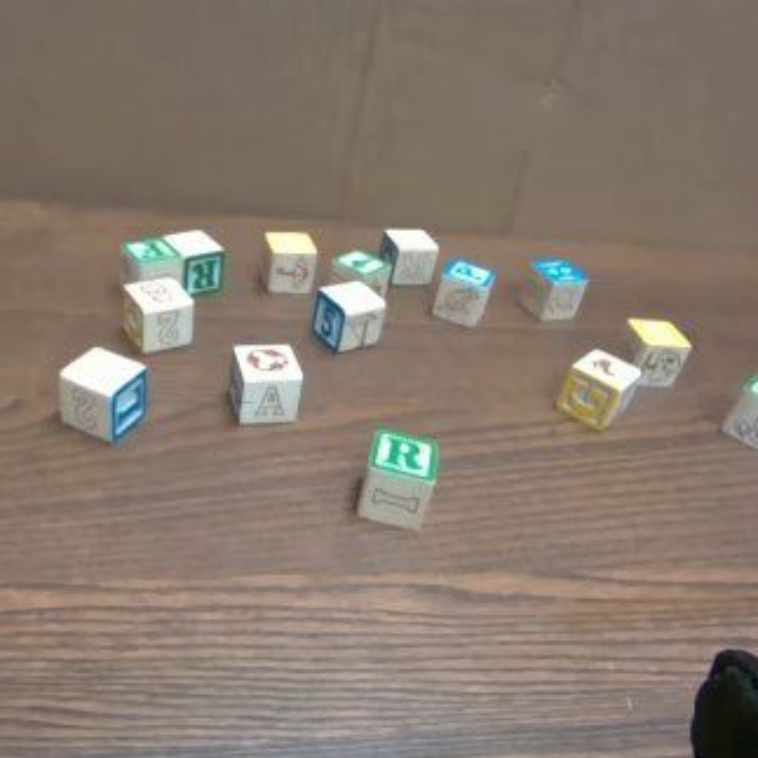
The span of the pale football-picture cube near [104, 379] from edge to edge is 0.04 m.
